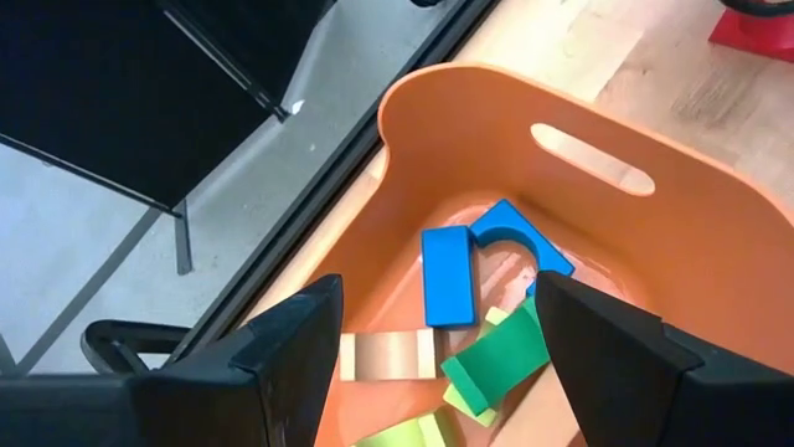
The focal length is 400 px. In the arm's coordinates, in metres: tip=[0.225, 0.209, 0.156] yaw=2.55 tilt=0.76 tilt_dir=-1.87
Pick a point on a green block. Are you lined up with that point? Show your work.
Green block: pixel (496, 358)
Going straight down, the gripper lands at: (477, 339)
Gap right in the picture ≈ 0.010 m
Gap up in the picture ≈ -0.009 m
Picture right, in the arm's axes = (cos(yaw), sin(yaw)) = (cos(2.55), sin(2.55)) = (-0.830, 0.558)
Picture up, in the arm's axes = (-sin(yaw), cos(yaw)) = (-0.558, -0.830)
Move = gap right * picture right + gap up * picture up = 0.010 * (-0.830, 0.558) + (-0.009) * (-0.558, -0.830) = (-0.003, 0.013) m
Target = tip + move = (0.225, 0.209) + (-0.003, 0.013) = (0.222, 0.222) m
Distance to move = sqrt((-0.003)^2 + 0.013^2) = 0.013 m
Lined up (within 0.02 m)? 0.013 < 0.02, so yes
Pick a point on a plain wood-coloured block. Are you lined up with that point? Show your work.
Plain wood-coloured block: pixel (386, 356)
Going straight down, the gripper lands at: (477, 339)
Gap right in the picture ≈ -0.058 m
Gap up in the picture ≈ -0.007 m
Picture right, in the arm's axes = (cos(yaw), sin(yaw)) = (cos(2.55), sin(2.55)) = (-0.830, 0.558)
Picture up, in the arm's axes = (-sin(yaw), cos(yaw)) = (-0.558, -0.830)
Move = gap right * picture right + gap up * picture up = -0.058 * (-0.830, 0.558) + (-0.007) * (-0.558, -0.830) = (0.052, -0.027) m
Target = tip + move = (0.225, 0.209) + (0.052, -0.027) = (0.277, 0.182) m
Distance to move = sqrt(0.052^2 + (-0.027)^2) = 0.059 m
Lined up (within 0.02 m)? 0.059 >= 0.02, so no
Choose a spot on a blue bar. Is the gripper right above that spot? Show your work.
Blue bar: pixel (447, 276)
Going straight down, the gripper lands at: (477, 339)
Gap right in the picture ≈ -0.017 m
Gap up in the picture ≈ 0.039 m
Picture right, in the arm's axes = (cos(yaw), sin(yaw)) = (cos(2.55), sin(2.55)) = (-0.830, 0.558)
Picture up, in the arm's axes = (-sin(yaw), cos(yaw)) = (-0.558, -0.830)
Move = gap right * picture right + gap up * picture up = -0.017 * (-0.830, 0.558) + 0.039 * (-0.558, -0.830) = (-0.008, -0.042) m
Target = tip + move = (0.225, 0.209) + (-0.008, -0.042) = (0.217, 0.167) m
Distance to move = sqrt((-0.008)^2 + (-0.042)^2) = 0.043 m
Lined up (within 0.02 m)? 0.043 >= 0.02, so no
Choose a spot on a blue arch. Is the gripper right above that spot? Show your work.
Blue arch: pixel (519, 235)
Going straight down, the gripper lands at: (477, 339)
Gap right in the picture ≈ 0.028 m
Gap up in the picture ≈ 0.064 m
Picture right, in the arm's axes = (cos(yaw), sin(yaw)) = (cos(2.55), sin(2.55)) = (-0.830, 0.558)
Picture up, in the arm's axes = (-sin(yaw), cos(yaw)) = (-0.558, -0.830)
Move = gap right * picture right + gap up * picture up = 0.028 * (-0.830, 0.558) + 0.064 * (-0.558, -0.830) = (-0.059, -0.037) m
Target = tip + move = (0.225, 0.209) + (-0.059, -0.037) = (0.166, 0.172) m
Distance to move = sqrt((-0.059)^2 + (-0.037)^2) = 0.070 m
Lined up (within 0.02 m)? 0.070 >= 0.02, so no
